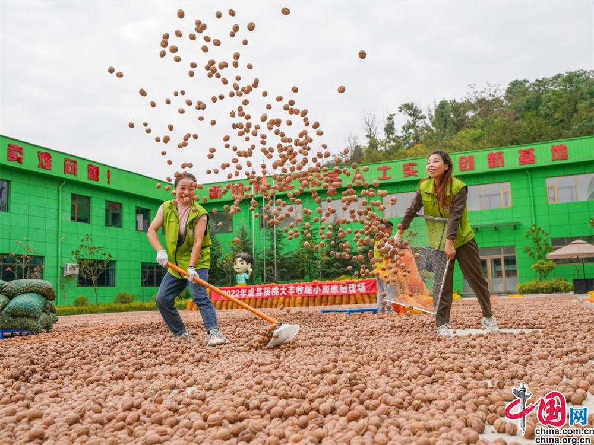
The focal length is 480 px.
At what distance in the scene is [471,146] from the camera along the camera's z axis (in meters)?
32.6

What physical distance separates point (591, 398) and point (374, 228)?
2.47 metres

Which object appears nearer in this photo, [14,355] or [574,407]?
[574,407]

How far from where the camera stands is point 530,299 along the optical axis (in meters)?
13.3

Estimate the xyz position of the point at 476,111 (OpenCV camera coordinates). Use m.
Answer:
(14.40, -8.93, 38.44)

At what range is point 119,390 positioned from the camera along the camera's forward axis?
8.04 ft

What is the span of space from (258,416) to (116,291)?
20.0 m

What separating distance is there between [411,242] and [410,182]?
659 inches

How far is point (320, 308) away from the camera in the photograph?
10.7 metres

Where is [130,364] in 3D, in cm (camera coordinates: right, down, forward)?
(-109, 94, 316)

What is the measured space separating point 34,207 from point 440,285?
17.2 m

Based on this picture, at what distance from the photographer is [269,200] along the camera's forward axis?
541cm

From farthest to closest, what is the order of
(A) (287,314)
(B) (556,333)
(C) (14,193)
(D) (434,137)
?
1. (D) (434,137)
2. (C) (14,193)
3. (A) (287,314)
4. (B) (556,333)

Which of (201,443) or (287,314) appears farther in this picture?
(287,314)

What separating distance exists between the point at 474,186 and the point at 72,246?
55.0 feet

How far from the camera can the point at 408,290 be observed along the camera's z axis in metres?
4.90

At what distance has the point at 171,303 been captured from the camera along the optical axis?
4.18m

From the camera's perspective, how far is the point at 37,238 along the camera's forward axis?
1759cm

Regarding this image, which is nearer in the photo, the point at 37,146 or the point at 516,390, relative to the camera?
the point at 516,390

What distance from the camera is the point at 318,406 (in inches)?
81.0

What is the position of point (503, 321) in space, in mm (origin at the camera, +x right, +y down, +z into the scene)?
(2268, 1087, 5270)

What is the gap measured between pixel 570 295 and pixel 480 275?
1302 centimetres

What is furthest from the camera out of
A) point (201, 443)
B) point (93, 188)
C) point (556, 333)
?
point (93, 188)
